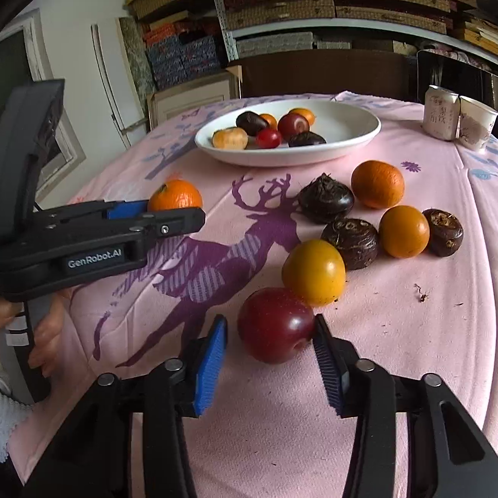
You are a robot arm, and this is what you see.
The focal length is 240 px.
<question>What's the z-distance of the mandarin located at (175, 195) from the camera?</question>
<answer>around 0.155 meters</answer>
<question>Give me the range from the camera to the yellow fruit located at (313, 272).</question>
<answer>around 0.122 meters</answer>
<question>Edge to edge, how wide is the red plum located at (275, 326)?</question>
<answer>around 0.035 meters</answer>
